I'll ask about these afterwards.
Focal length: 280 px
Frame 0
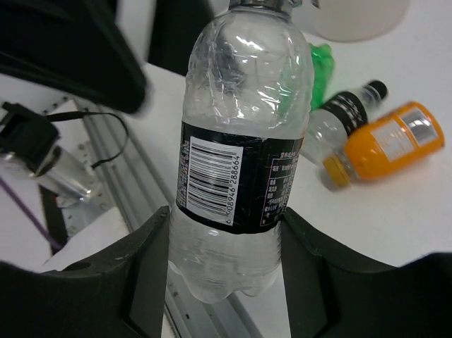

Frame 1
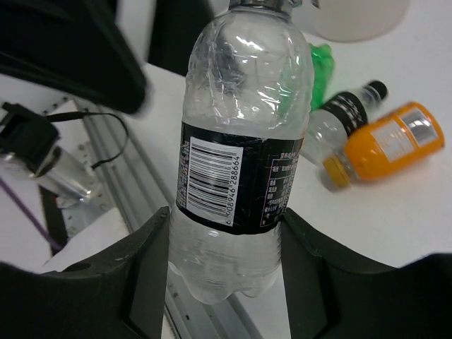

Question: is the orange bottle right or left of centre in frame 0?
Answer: right

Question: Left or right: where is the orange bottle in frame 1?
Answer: right

